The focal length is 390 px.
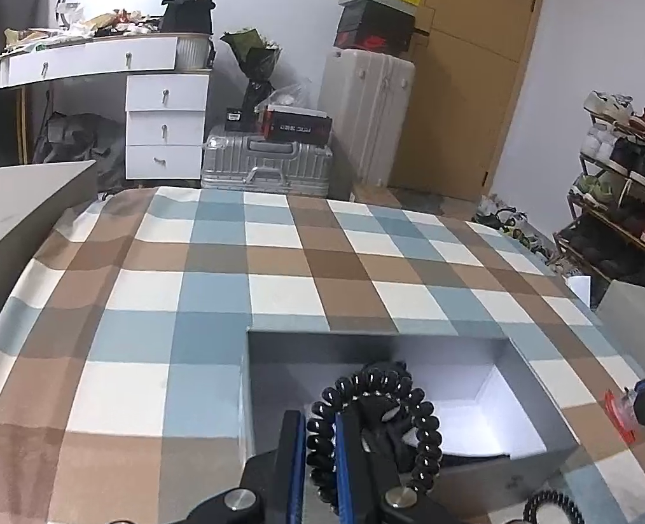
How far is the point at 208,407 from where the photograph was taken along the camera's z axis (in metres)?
0.231

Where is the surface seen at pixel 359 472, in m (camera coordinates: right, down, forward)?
(0.009, 0.049, 0.083)

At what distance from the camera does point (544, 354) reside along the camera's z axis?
1.179 ft

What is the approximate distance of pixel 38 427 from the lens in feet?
0.593

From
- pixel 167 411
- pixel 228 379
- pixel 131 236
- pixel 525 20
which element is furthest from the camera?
pixel 525 20

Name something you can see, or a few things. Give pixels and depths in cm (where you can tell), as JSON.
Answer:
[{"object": "checked cloth", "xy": [224, 299], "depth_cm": 33.8}, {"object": "open grey box", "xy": [521, 360], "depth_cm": 23.4}, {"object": "black spiral hair tie", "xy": [420, 434]}]

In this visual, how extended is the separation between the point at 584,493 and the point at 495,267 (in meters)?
0.364

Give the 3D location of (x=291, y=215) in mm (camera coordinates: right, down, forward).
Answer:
(-43, -65, 535)

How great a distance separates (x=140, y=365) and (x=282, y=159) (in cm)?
124.1

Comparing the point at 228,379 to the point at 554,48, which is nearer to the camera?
the point at 228,379

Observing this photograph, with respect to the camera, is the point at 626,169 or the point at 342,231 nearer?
the point at 342,231

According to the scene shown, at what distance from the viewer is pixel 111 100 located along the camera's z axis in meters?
1.715

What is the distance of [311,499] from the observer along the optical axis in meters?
0.159

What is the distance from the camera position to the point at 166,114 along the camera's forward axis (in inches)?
57.49

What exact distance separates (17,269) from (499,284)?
1.866 ft

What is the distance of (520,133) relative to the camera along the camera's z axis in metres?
2.170

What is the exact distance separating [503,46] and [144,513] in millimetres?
2648

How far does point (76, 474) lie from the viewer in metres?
0.163
